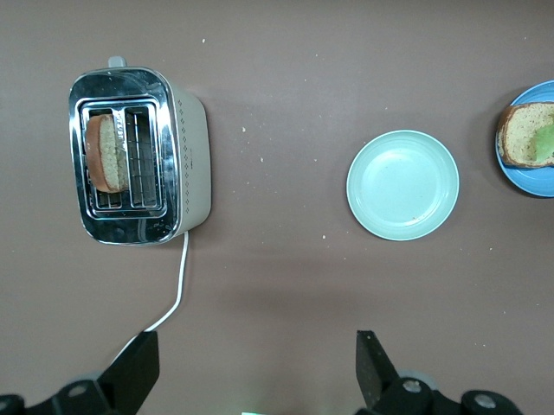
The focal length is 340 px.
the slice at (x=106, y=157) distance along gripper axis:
27.7cm
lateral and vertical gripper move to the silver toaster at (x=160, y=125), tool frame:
15.2cm left, 15.2cm up
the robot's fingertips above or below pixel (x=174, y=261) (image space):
Below
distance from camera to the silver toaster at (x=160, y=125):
45.3cm
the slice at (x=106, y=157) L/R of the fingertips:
Left
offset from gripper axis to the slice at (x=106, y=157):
21.4cm left, 10.7cm up
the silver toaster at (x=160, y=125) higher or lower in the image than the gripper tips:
Higher
